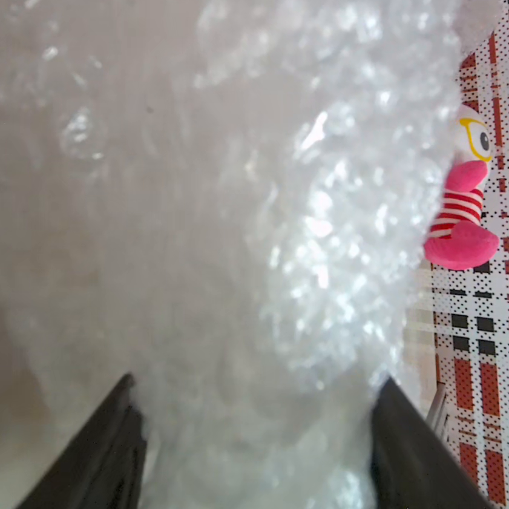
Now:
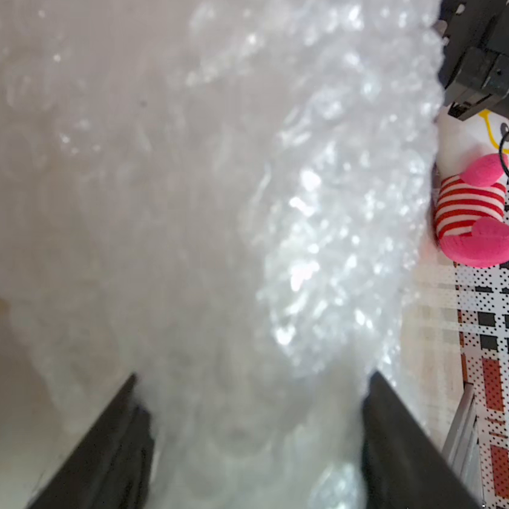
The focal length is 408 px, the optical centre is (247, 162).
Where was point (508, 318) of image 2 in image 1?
[480, 320]
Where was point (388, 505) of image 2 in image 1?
on the gripper
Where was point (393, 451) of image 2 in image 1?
on the gripper
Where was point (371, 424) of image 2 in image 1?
on the gripper
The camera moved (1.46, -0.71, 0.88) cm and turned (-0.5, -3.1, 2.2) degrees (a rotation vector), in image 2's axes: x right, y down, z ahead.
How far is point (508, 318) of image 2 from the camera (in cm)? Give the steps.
In image 1: (480, 320)
Lens distortion: small, but non-square pixels can throw off triangulation
Depth by eye: about 56.4 cm
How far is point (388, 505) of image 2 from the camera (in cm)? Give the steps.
In image 1: it moves with the camera, so can't triangulate
Depth by eye: about 6.9 cm
